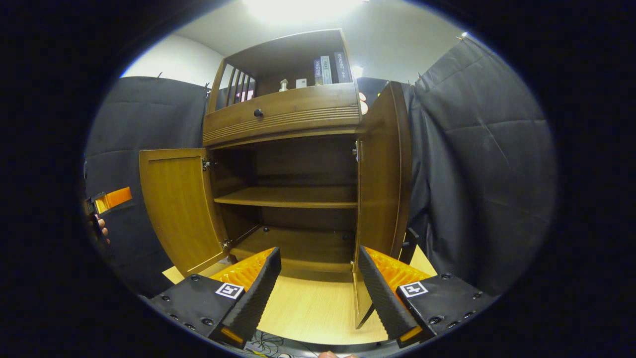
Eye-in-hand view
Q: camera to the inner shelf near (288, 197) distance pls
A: about 557 mm
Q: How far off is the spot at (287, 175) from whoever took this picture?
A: about 805 mm
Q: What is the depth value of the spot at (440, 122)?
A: about 805 mm
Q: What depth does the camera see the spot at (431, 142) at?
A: about 938 mm
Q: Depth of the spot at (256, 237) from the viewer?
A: about 762 mm
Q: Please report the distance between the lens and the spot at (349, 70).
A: about 420 mm
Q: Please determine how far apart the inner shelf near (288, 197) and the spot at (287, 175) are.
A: about 275 mm
